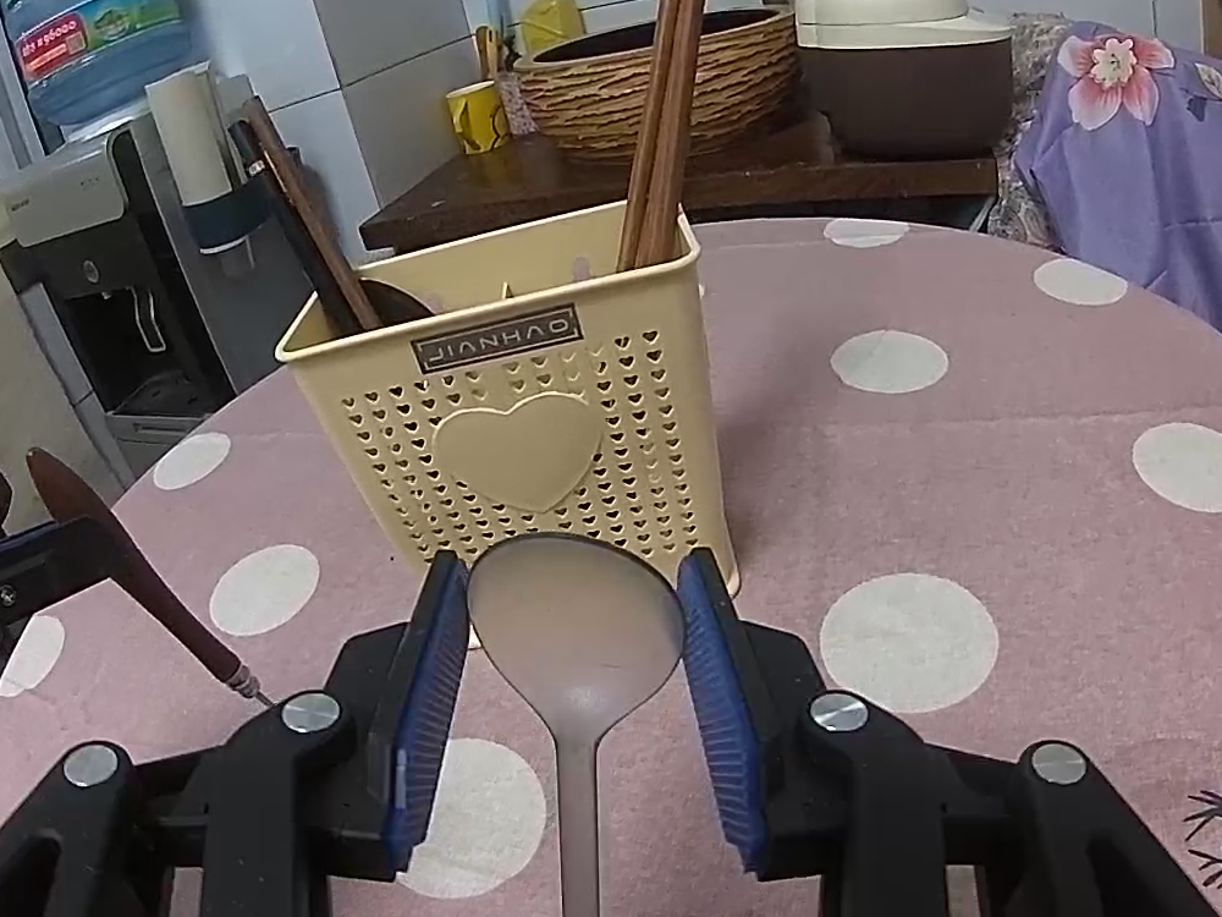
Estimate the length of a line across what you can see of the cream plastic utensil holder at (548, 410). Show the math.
Real size ≈ 13.1 cm
Opposite edges: (329, 437), (709, 392)
Size in pixels = √((709 - 329)² + (437 - 392)²) = 383 px
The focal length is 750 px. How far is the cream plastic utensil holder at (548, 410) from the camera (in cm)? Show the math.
Distance = focal length × real size / size in pixels = 750 × 13.1 / 383 = 25.7 cm
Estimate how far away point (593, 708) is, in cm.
11.9
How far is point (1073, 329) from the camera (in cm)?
39.0
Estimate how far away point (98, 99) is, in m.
0.820
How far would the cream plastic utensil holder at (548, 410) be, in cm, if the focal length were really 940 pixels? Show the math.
Distance = focal length × real size / size in pixels = 940 × 13.1 / 383 = 32.2 cm
